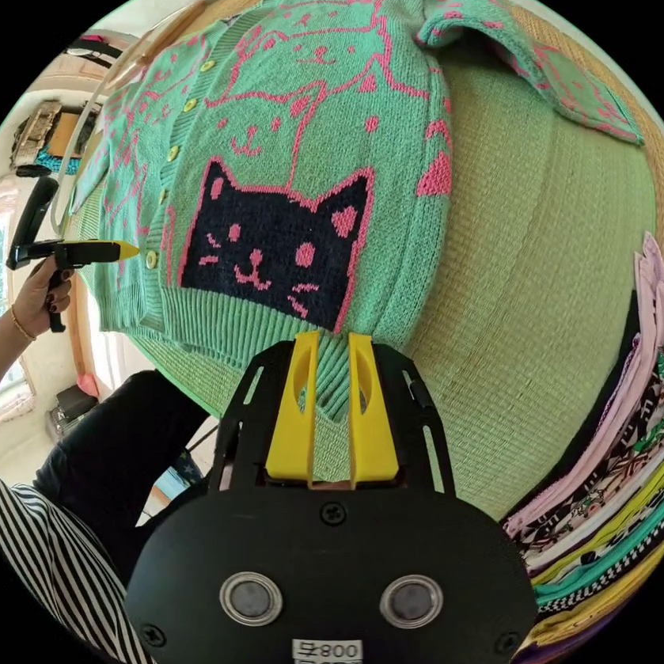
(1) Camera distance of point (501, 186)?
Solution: 0.150 m
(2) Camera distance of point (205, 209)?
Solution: 0.233 m
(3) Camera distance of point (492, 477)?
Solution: 0.214 m
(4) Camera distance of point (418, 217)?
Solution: 0.175 m
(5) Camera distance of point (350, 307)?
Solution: 0.209 m
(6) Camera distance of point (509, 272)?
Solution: 0.167 m
